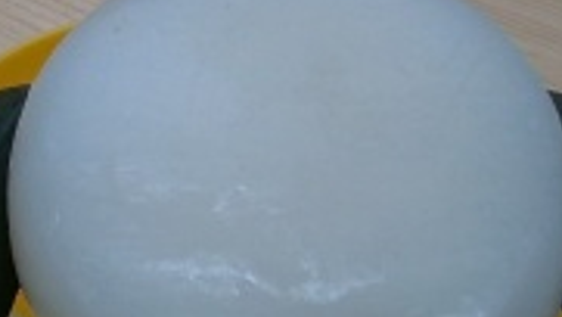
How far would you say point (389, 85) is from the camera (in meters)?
0.08

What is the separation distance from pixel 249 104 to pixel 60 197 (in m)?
0.02

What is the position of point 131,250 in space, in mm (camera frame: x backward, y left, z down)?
(-67, 15, 9)

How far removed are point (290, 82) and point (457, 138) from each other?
0.02 metres

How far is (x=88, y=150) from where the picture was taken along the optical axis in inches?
2.80

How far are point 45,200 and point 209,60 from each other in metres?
0.02

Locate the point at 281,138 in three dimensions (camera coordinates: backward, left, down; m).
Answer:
(-0.071, 0.000, -0.002)

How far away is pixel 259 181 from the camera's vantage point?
2.73 inches

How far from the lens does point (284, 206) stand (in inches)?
2.70

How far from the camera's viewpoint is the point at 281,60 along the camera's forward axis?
7.5cm

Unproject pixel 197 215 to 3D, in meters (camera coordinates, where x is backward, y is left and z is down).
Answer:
(-0.068, 0.009, 0.006)

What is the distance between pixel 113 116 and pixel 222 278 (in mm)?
21

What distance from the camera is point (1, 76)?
0.383ft

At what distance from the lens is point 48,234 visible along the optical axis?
0.07 meters

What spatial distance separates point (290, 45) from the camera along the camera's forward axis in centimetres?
7.7

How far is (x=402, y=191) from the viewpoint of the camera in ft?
0.23
